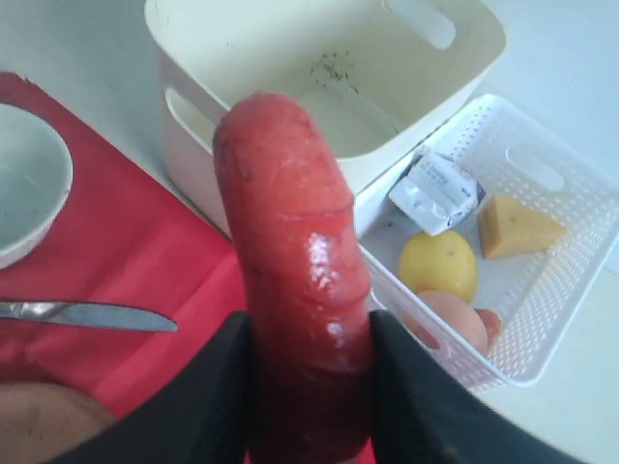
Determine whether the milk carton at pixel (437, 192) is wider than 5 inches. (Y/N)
N
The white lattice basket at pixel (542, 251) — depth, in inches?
17.2 inches, roughly.
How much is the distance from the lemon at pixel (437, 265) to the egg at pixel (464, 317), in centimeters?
Around 4.6 centimeters.
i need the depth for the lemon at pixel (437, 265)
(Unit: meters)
0.342 meters from the camera.
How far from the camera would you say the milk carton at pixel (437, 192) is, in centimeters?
Depth: 33.9 centimeters.
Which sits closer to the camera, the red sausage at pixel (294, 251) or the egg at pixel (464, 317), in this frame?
The closer one is the red sausage.
